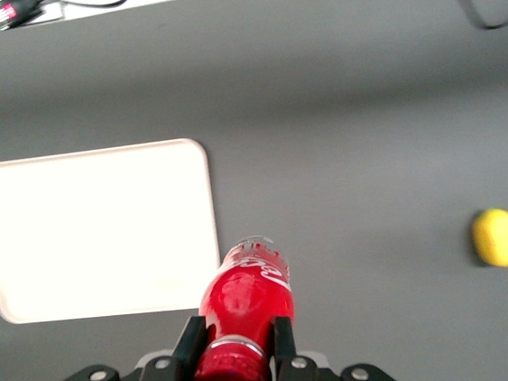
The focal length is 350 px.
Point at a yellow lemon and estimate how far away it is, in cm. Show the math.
Location: (498, 238)
Edges: (497, 208), (497, 266)
Size in the image = 266 - 208 = 58 px
True size: about 8.4 cm
Depth = focal length * true size / size in the image = 350 * 8.4 / 58 = 50.7 cm
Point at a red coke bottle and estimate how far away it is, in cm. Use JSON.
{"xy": [247, 302], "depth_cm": 14.9}
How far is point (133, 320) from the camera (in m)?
0.560
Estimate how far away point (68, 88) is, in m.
0.521
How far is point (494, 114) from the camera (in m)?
0.501
